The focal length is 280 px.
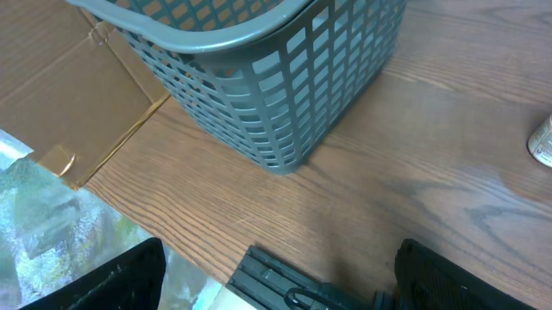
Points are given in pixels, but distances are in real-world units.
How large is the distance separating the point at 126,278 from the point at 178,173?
43.8cm

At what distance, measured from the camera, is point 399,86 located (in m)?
0.499

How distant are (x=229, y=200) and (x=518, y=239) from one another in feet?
1.250

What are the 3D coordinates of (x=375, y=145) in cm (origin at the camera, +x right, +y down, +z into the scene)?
(15.4, -1.4, 44.1)

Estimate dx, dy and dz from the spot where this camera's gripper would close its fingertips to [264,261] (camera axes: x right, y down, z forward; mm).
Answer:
(-16, 105, 268)

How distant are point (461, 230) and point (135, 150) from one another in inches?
21.82

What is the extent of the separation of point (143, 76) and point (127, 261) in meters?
0.553

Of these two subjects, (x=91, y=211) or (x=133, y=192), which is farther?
(x=91, y=211)

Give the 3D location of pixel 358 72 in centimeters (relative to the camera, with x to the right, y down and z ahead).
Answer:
(11.6, -11.9, 40.4)

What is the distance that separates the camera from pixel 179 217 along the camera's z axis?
44.3 centimetres

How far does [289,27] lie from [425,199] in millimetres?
300

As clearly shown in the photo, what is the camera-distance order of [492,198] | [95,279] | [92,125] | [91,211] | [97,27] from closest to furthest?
[95,279], [492,198], [97,27], [92,125], [91,211]

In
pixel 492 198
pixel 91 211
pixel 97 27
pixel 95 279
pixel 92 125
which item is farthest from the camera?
pixel 91 211

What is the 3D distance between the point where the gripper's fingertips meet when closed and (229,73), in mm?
190

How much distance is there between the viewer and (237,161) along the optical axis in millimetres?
480

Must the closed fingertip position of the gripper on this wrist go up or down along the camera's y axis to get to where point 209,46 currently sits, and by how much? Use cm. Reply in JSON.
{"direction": "up", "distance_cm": 10.6}

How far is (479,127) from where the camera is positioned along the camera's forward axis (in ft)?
1.394

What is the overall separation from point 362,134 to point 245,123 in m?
0.236

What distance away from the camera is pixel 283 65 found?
9.43 inches

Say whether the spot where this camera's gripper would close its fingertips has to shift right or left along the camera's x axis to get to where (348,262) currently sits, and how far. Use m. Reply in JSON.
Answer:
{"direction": "right", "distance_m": 0.091}

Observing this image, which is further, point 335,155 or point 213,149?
point 213,149

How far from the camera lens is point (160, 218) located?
0.449 meters

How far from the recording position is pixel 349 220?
38.5 centimetres

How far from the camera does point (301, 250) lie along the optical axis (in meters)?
0.377

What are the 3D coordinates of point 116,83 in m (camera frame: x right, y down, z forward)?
(-0.294, -0.130, 0.508)

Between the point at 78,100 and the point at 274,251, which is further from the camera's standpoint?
the point at 78,100

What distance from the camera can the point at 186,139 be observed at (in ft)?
1.749
